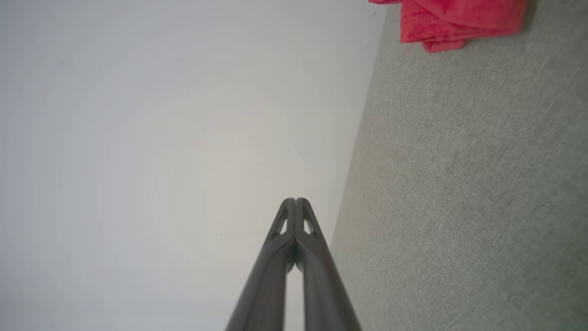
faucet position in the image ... faucet not found
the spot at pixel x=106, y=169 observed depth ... 54.7 cm
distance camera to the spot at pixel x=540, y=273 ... 10.6 cm
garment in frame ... yep
